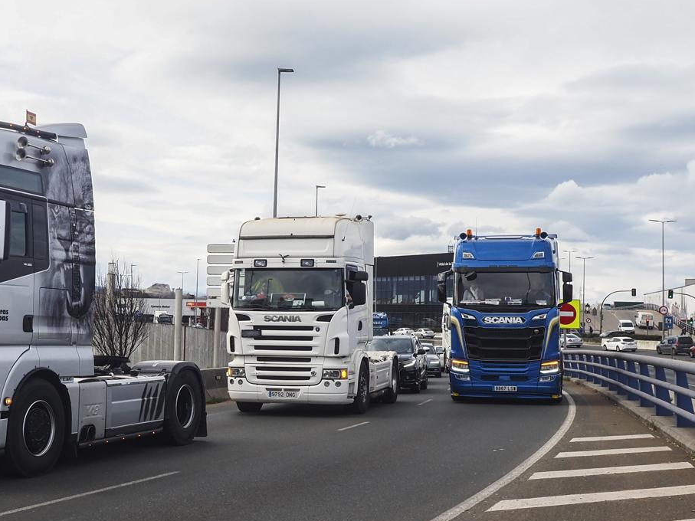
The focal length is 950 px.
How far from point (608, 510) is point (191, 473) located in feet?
15.4

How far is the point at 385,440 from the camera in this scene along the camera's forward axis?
14.5 meters

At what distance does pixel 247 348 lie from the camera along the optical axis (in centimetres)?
1861

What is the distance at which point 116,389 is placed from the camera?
38.8ft

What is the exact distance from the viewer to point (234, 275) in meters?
18.9

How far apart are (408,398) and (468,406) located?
3.96m

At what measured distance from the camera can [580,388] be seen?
3001 centimetres

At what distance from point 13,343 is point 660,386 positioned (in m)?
10.8

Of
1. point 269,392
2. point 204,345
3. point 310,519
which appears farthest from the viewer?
point 204,345

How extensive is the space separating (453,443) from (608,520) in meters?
5.95

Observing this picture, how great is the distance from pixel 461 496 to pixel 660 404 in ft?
26.6

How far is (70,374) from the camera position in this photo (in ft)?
35.9

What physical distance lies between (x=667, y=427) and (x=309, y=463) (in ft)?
20.2

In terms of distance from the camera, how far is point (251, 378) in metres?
18.6

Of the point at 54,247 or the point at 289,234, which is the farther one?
the point at 289,234

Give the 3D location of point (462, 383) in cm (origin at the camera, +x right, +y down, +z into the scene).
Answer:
(265, 285, 2211)

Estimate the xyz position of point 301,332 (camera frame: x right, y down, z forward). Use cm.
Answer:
(-89, 138, 1834)

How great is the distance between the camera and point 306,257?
18679 mm

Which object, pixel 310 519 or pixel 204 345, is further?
pixel 204 345

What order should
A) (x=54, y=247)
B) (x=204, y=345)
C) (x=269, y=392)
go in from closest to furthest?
(x=54, y=247)
(x=269, y=392)
(x=204, y=345)

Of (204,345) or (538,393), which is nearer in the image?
(538,393)

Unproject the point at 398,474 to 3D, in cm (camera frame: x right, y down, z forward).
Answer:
(58, 245, 1086)

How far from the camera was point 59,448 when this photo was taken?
1061 centimetres
